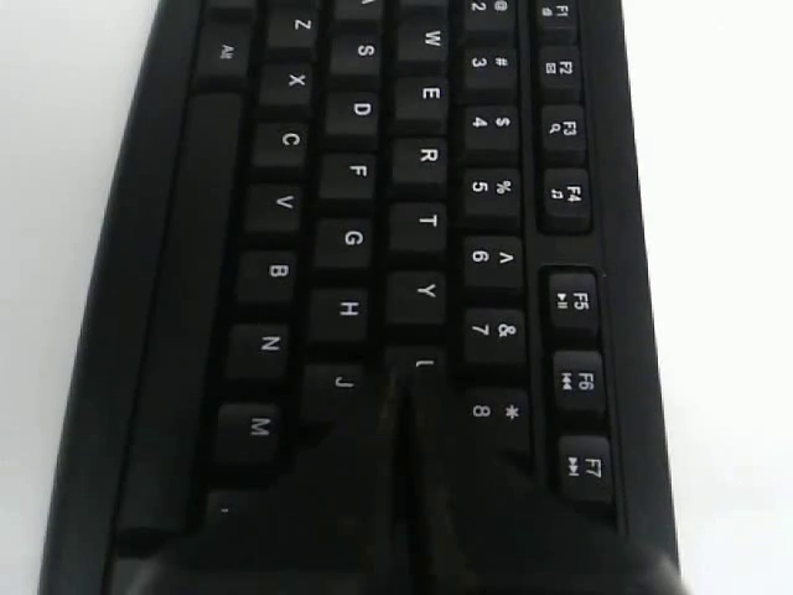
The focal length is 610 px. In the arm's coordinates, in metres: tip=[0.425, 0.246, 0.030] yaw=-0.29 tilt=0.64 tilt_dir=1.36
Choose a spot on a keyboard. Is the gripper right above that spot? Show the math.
Keyboard: at (364, 186)
Going straight down, the gripper lands at: (405, 444)
Gap right in the image ≈ -0.011 m
Gap up in the image ≈ 0.066 m
Image right, in the arm's axes = (cos(yaw), sin(yaw)) = (cos(-0.29), sin(-0.29)) = (0.958, -0.286)
Image up, in the arm's axes = (-sin(yaw), cos(yaw)) = (0.286, 0.958)
Move = gap right · image right + gap up · image up = -0.011 · (0.958, -0.286) + 0.066 · (0.286, 0.958) = (0.008, 0.066) m
Goal = tip + move = (0.425, 0.246) + (0.008, 0.066) = (0.433, 0.312) m
Length of the move = √(0.008² + 0.066²) = 0.066 m
Lined up (within 0.02 m)? 0.066 ≥ 0.02, so no
